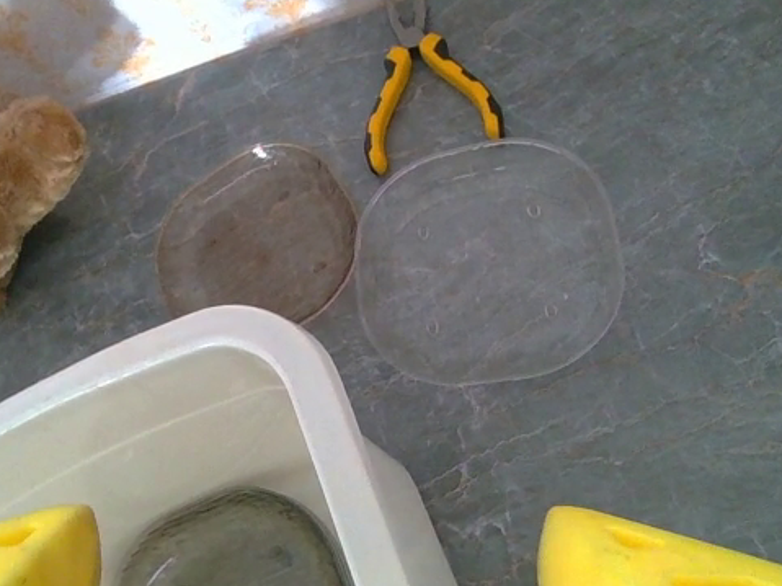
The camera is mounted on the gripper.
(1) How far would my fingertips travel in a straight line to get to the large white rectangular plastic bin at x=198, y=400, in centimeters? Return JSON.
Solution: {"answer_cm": 17.3}
